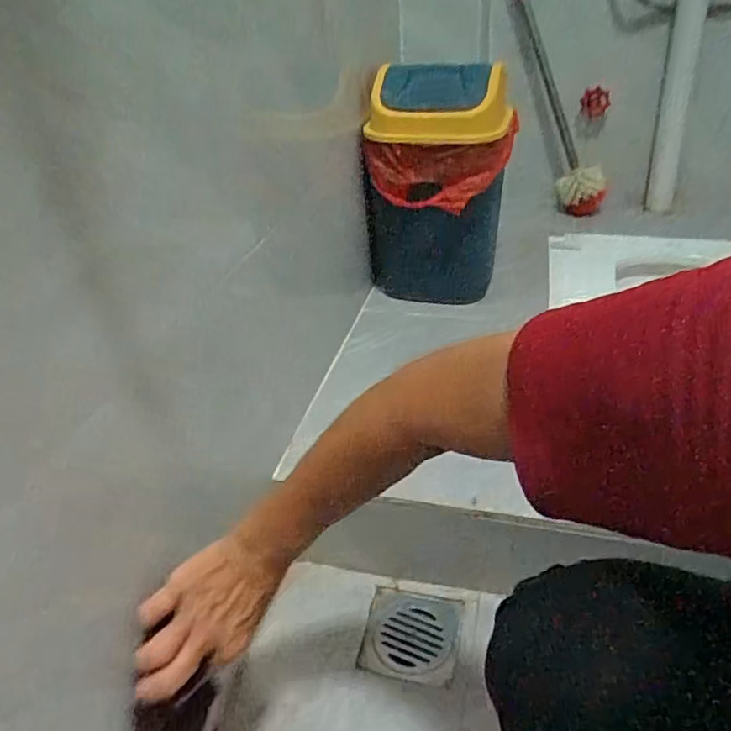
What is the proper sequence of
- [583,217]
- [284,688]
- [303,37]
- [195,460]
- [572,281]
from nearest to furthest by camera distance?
[195,460], [284,688], [303,37], [572,281], [583,217]

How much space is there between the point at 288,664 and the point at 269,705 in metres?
0.044

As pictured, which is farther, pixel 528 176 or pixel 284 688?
pixel 528 176

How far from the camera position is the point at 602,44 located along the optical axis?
119.5 cm

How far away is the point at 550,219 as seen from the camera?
131.0cm

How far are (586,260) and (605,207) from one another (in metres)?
0.217

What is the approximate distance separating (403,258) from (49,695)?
810 mm

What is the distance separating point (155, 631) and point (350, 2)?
763 mm

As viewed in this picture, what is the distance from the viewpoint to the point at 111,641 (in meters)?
0.437

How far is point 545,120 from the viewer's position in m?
1.219

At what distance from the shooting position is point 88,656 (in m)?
0.418

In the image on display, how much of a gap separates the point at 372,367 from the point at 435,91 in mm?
433

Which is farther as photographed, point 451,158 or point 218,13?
point 451,158

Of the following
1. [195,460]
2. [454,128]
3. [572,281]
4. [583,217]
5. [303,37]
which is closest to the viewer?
[195,460]

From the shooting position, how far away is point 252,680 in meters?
0.634

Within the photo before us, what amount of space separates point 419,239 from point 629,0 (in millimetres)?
641

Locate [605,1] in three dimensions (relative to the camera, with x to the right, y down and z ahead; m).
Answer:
(0.453, -0.688, 1.158)

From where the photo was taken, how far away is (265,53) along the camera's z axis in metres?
0.767

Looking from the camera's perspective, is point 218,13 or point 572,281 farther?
point 572,281

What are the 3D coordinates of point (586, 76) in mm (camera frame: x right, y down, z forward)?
(438, -575, 1218)

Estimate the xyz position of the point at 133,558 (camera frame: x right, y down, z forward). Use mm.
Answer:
(-172, 143, 453)

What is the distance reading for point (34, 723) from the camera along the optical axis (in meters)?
0.375

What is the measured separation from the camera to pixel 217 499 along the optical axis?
0.515 meters
